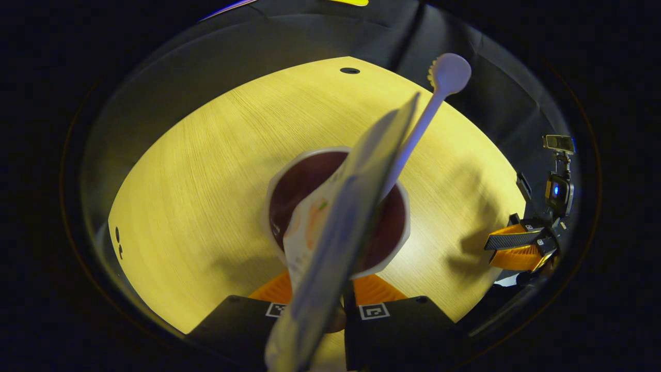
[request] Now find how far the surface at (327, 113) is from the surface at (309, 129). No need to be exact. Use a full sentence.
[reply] The actual distance between the surface at (309, 129) and the surface at (327, 113) is close to 5 cm.
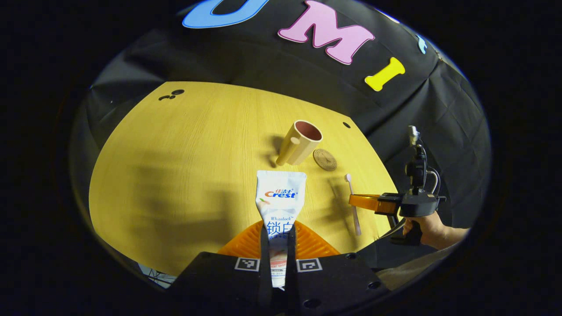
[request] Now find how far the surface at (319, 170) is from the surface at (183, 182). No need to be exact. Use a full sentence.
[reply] The actual distance between the surface at (183, 182) and the surface at (319, 170) is close to 35 cm.
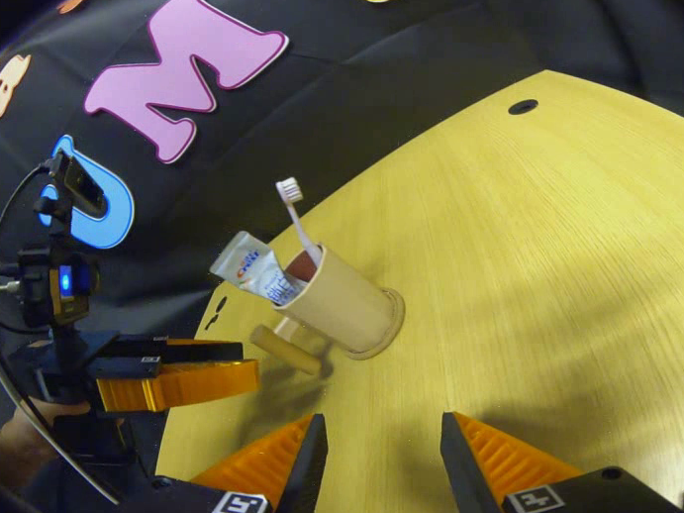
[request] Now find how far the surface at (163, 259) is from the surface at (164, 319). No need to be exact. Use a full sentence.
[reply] The actual distance between the surface at (164, 319) and the surface at (163, 259) is close to 34 cm.
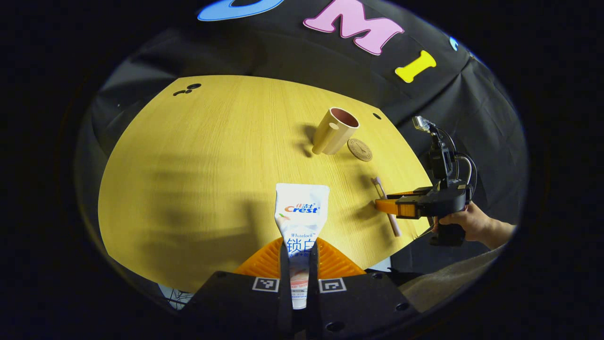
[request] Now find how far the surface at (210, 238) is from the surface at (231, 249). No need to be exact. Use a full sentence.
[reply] The actual distance between the surface at (231, 249) and the surface at (210, 238) is close to 4 cm.
